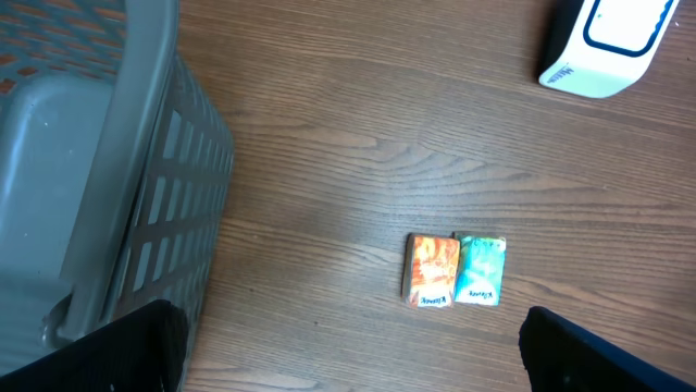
What's the depth of pixel [22, 126] in this frame? Answer: 36.1 cm
Work out how far pixel [579, 85] is from the camera's viewpoint. Answer: 39.6 cm
Which one is closer up, pixel [578, 340] or pixel [472, 285]? Answer: pixel [578, 340]
Estimate the real-world distance between pixel [409, 201] and pixel [472, 285]. Answer: 11.3 cm
camera to pixel [598, 182] distance pls Answer: 41.8 cm
Could you check if pixel [383, 201] is closer to the camera than 90 cm? Return a boolean. Answer: true
Tell me how far into the scene pixel [409, 201] sits, measured from the camera. Answer: 40.8 cm
